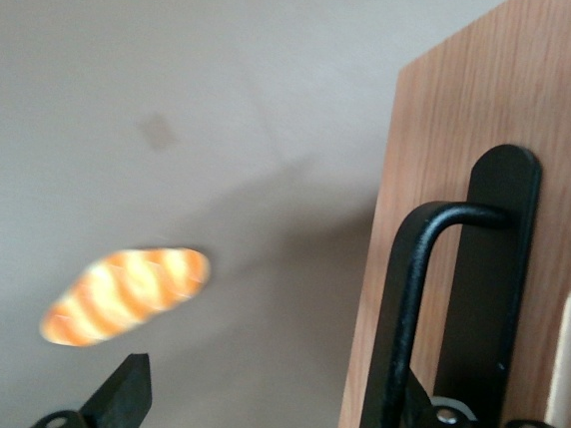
Please report the distance between the lens and the point at (170, 400). Give it in mm. A rough figure will do.
The point at (170, 400) sits 356 millimetres from the camera.
Where in the image do you see a handle, and how far from the camera (in mm)?
(409, 311), 114 millimetres
How distant is the point at (327, 385) from the point at (522, 56), in mm? A rough figure will do.
Measured point to point, the point at (522, 56) and the point at (327, 385) are 342 millimetres apart.
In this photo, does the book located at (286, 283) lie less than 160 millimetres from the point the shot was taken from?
I don't see the book anywhere in the frame.
